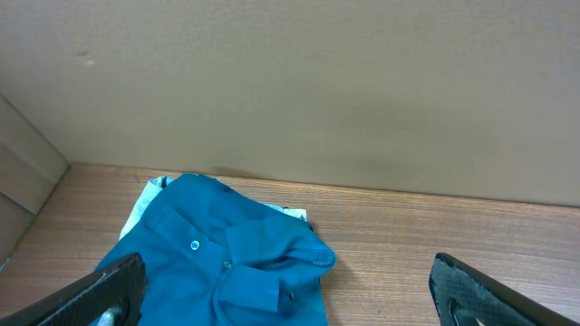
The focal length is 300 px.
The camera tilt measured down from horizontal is 54°.
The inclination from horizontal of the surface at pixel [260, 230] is 17°.
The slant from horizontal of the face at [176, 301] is 8°.
